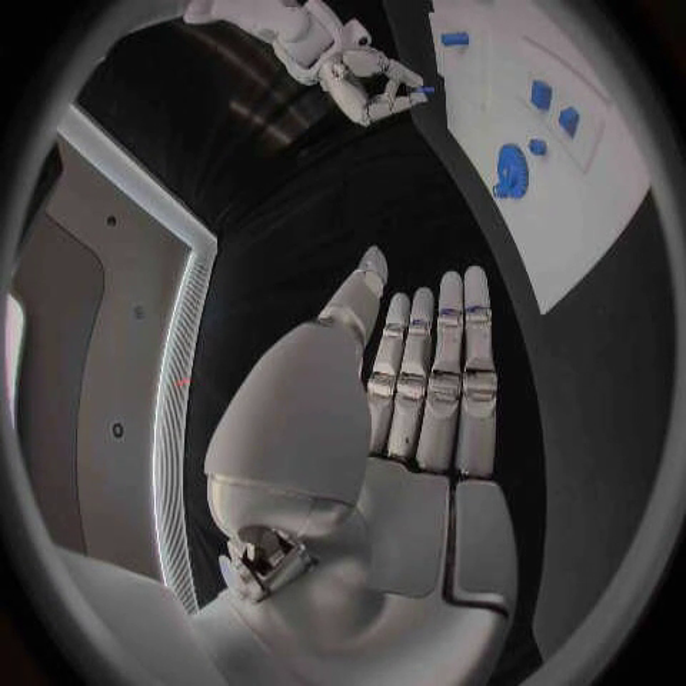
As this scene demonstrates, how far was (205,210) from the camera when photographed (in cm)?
127.3

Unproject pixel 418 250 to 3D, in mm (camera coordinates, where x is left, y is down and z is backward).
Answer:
(-263, -274, -631)

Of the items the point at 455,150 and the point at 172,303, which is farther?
the point at 172,303

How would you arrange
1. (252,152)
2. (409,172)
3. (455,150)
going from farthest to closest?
(252,152)
(409,172)
(455,150)

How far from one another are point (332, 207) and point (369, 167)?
0.826 ft

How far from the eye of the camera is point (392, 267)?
0.67 metres

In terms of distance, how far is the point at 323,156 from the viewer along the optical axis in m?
0.96

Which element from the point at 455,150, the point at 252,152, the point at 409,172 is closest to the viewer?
the point at 455,150

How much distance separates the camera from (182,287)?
1.24 m

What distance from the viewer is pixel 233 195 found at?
1187 millimetres

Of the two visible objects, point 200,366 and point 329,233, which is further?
point 200,366

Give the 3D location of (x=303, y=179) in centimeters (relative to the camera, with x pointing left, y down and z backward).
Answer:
(25.1, -83.3, -102.6)

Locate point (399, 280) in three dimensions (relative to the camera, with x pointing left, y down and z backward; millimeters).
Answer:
(-193, -184, -646)

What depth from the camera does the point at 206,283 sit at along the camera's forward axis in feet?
4.64

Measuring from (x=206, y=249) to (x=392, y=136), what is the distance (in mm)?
1617

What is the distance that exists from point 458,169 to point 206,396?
1595 millimetres

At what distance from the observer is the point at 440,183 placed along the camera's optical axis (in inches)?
24.51

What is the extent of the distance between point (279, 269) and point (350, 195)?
47.0 cm

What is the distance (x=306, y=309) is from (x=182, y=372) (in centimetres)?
126.6

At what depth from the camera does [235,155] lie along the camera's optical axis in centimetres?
94.4

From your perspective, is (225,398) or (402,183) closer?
(402,183)

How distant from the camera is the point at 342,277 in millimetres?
753

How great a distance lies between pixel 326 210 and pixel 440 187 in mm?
539
